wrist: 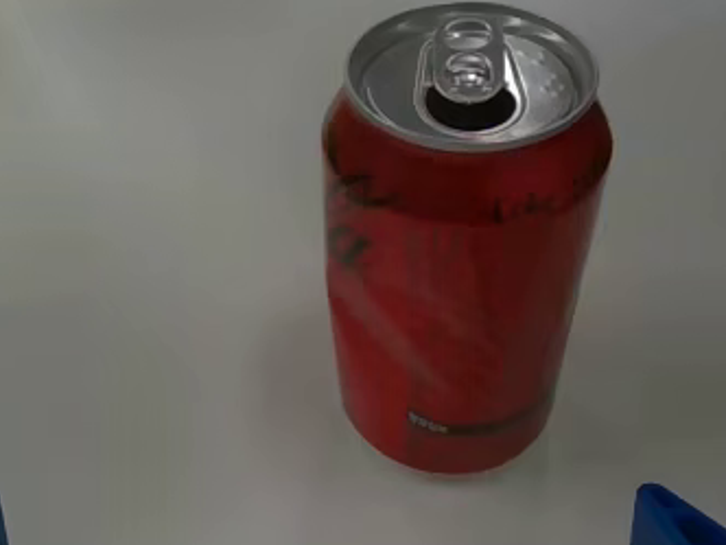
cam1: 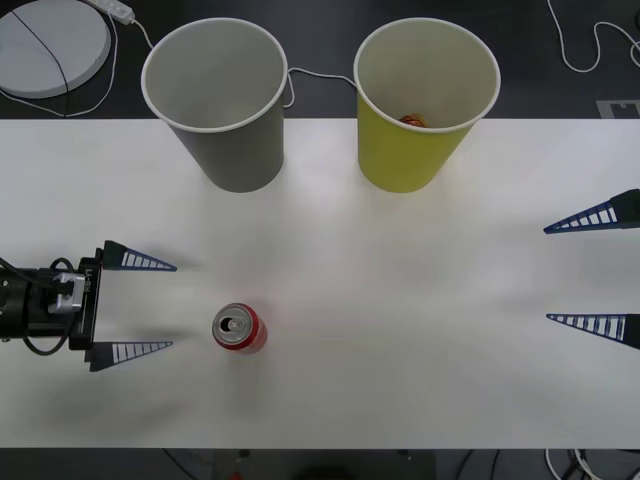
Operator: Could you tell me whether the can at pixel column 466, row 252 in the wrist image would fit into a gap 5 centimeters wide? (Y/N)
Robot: N
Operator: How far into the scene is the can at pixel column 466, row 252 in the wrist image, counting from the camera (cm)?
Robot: 18.5 centimeters
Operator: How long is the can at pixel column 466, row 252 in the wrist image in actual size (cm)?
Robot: 13.0 centimeters
